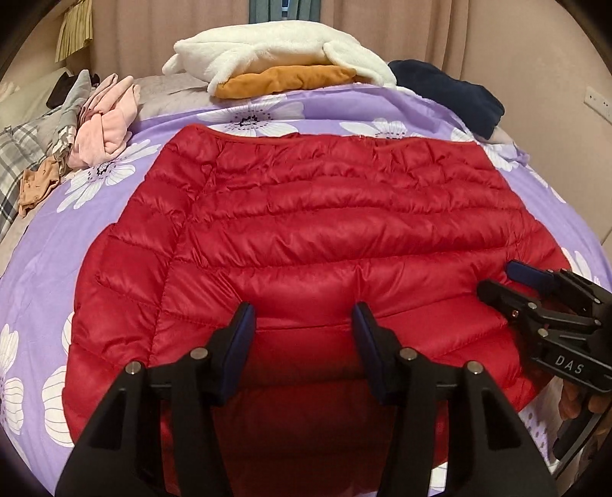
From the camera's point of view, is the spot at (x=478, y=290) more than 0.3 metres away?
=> No.
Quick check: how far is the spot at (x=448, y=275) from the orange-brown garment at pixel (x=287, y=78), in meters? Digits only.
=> 0.475
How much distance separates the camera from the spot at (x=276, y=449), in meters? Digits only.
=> 0.070
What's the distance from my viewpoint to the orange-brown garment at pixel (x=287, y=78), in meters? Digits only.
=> 0.392
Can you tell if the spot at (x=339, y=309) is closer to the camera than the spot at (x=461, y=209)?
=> Yes.
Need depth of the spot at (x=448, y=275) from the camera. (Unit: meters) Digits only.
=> 0.128
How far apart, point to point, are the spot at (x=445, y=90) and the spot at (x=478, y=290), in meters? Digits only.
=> 0.565
